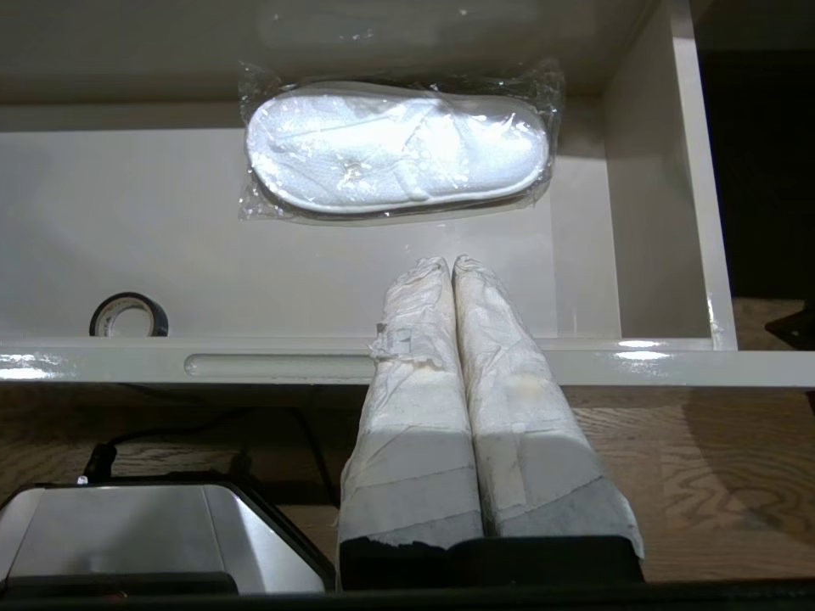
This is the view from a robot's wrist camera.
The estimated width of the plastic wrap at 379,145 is 13.3 cm.
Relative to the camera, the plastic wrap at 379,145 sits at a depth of 49.8 cm.
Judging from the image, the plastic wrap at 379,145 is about 28.4 cm long.
